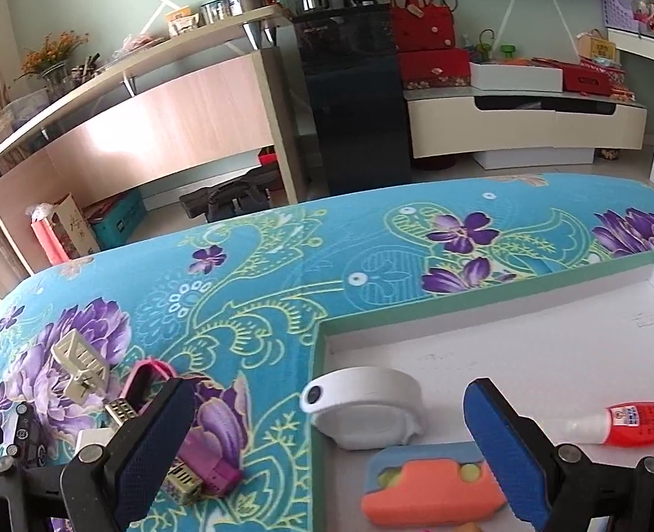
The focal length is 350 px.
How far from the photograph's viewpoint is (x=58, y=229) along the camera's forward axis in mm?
1057

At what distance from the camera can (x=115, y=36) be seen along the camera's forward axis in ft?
3.556

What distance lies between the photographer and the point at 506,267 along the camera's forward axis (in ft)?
0.809

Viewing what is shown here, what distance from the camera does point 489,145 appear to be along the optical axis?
1172mm

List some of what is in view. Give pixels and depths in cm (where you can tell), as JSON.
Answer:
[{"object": "red glue bottle", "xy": [635, 422]}, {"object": "shallow box", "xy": [497, 292], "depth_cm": 20.0}, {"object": "white tape roll", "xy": [368, 405], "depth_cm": 14.8}, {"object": "orange toy", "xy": [433, 484], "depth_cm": 12.2}]

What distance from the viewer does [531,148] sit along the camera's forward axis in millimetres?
1200

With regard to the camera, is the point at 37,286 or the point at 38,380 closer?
the point at 38,380

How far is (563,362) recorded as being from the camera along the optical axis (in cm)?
17.1

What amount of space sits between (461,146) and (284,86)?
2.281 feet

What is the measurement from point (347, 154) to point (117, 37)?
3.990 feet

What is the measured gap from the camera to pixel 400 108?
42.33 inches

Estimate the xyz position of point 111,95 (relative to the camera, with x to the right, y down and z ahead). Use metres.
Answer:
(-1.015, -0.824, 1.254)

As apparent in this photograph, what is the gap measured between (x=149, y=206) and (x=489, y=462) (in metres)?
1.851

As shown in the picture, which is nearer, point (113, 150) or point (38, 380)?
point (38, 380)

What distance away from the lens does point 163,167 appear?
52.53 inches

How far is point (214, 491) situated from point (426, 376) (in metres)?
0.141

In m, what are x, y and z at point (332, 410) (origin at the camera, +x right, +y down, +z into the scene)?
(0.003, 0.065, 0.146)

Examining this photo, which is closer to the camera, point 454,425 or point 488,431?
point 488,431
